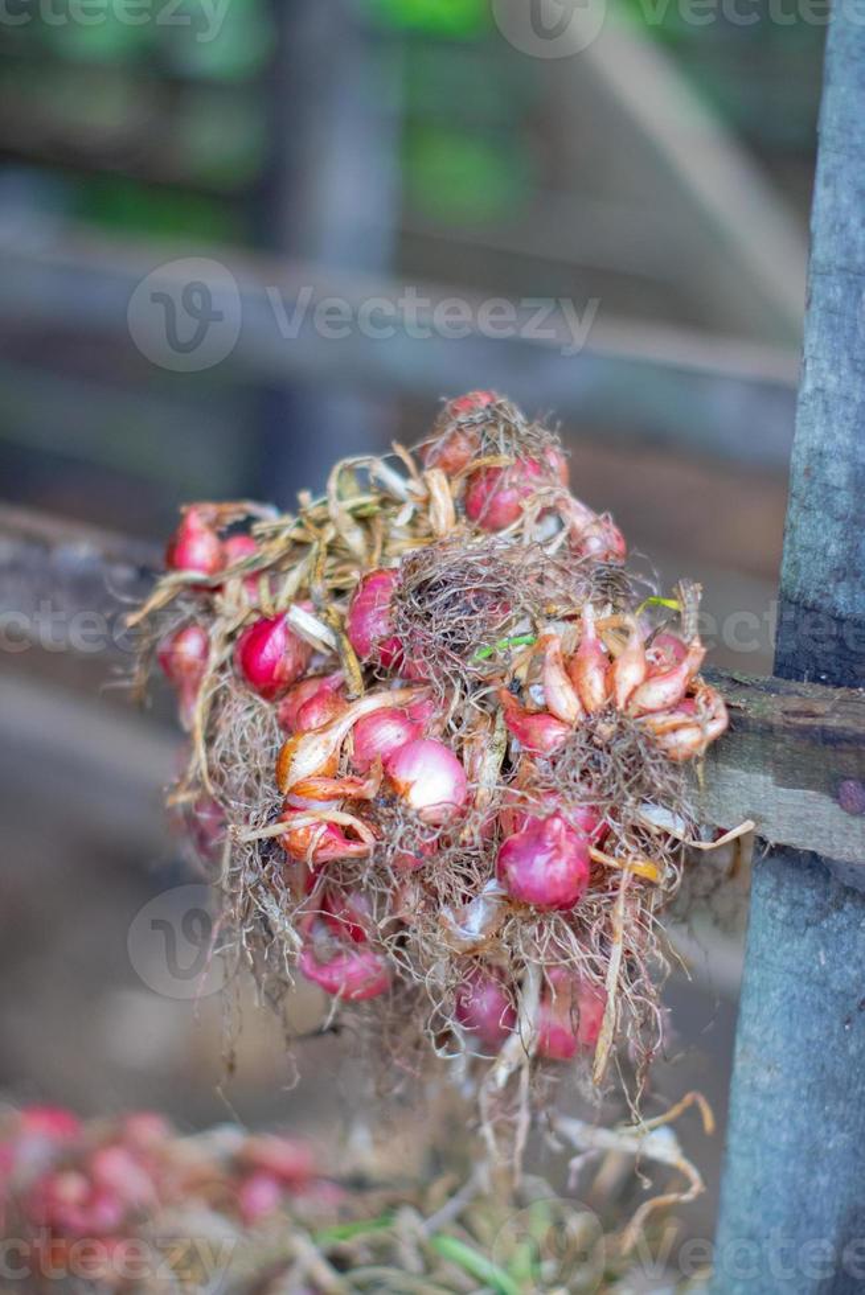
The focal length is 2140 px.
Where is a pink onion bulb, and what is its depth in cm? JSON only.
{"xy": [374, 620], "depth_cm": 76.0}
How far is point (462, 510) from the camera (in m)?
0.798
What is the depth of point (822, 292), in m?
0.747
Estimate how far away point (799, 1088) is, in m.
0.787
